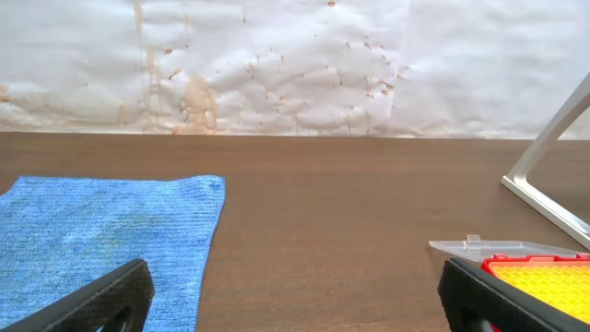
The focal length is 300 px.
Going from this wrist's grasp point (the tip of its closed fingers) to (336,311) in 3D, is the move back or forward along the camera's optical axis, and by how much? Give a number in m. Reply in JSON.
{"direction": "forward", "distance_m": 0.181}

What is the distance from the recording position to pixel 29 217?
0.360 meters

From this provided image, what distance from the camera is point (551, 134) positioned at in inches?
15.39

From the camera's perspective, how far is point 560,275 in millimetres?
257

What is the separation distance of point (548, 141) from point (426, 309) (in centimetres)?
30.2

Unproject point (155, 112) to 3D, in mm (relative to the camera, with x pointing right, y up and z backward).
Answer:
(-259, 107, -581)

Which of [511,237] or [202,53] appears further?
[202,53]

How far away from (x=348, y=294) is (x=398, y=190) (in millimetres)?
221

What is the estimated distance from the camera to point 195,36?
0.531 metres

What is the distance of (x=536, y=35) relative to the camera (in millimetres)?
578

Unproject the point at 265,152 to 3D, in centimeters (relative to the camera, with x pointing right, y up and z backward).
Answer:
(-4.1, 2.6, -54.9)

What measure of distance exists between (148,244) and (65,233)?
10.0cm

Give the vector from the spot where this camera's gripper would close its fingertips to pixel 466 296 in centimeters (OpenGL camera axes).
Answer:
(4.6, 0.2, 1.9)

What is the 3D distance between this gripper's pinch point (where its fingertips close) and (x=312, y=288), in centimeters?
22.0

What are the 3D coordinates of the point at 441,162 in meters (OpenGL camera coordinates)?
(0.280, 0.008, -0.546)

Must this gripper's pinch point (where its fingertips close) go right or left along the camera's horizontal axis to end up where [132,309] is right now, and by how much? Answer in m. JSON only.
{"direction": "left", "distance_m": 0.048}

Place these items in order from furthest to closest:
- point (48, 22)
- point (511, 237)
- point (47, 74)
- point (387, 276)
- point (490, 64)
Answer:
1. point (490, 64)
2. point (47, 74)
3. point (48, 22)
4. point (511, 237)
5. point (387, 276)

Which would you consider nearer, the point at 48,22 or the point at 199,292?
the point at 199,292

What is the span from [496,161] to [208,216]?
1.745ft

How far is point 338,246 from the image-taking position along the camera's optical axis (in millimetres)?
350

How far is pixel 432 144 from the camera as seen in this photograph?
2.018 ft

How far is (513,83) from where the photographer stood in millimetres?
616

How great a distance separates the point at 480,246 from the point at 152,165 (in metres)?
0.482

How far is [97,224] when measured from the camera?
35.5cm

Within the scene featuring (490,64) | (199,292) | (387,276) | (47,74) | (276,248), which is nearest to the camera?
(199,292)

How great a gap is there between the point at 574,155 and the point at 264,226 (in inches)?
26.07

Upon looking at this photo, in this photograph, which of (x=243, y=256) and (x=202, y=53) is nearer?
(x=243, y=256)
